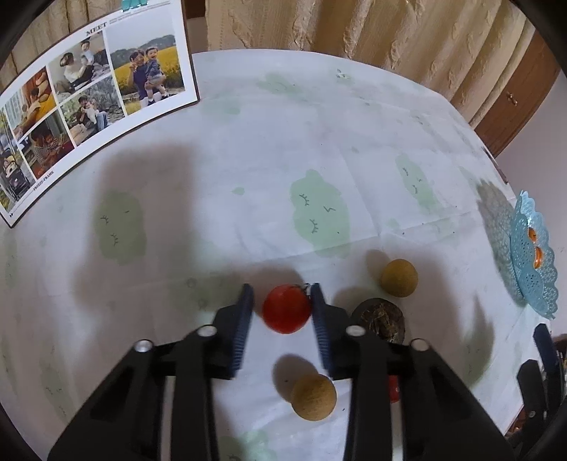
Q1. I'd like to know the width of the red tomato near 286,307. (Unit: centimeters) Just the number.
A1. 2.7

Q2. What's the camera's distance to the red tomato near 286,307? (Unit: centimeters) Just the number.
A2. 10.9

